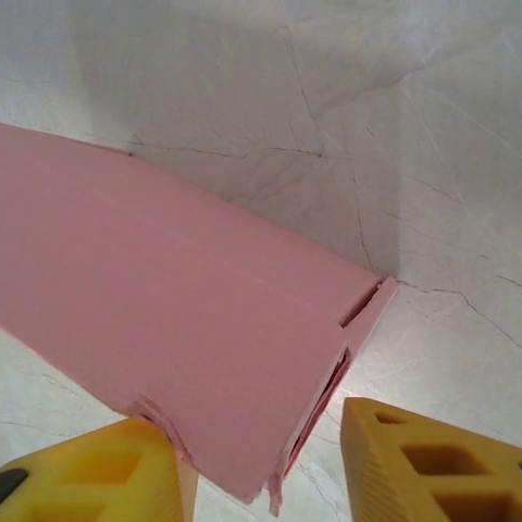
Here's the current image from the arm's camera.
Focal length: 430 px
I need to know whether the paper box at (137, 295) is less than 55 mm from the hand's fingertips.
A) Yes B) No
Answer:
A
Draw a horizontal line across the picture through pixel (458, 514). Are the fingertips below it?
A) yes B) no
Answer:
B
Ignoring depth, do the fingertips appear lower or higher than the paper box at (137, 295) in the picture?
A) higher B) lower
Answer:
B
